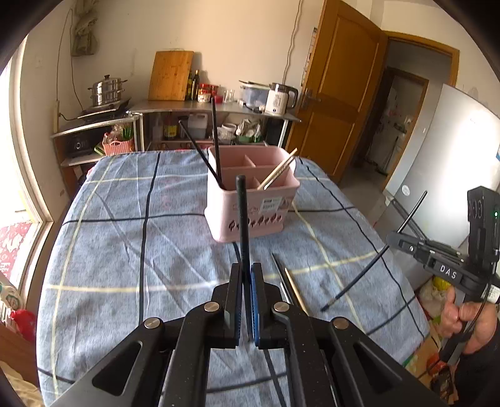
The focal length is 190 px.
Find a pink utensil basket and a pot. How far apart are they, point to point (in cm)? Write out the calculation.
Pink utensil basket: pixel (224, 221), depth ≈ 31.6 cm
Pot: pixel (106, 91), depth ≈ 80.7 cm
Difference in the image plane ≈ 126.0 cm
Depth difference = 80.7 - 31.6 = 49.1 cm
Distance = sqrt(difference in the image plane^2 + depth difference^2) = sqrt(126.0^2 + 49.1^2) = 135.2 cm
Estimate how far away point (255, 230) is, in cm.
36.0
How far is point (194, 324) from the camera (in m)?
0.07
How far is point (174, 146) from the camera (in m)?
1.50
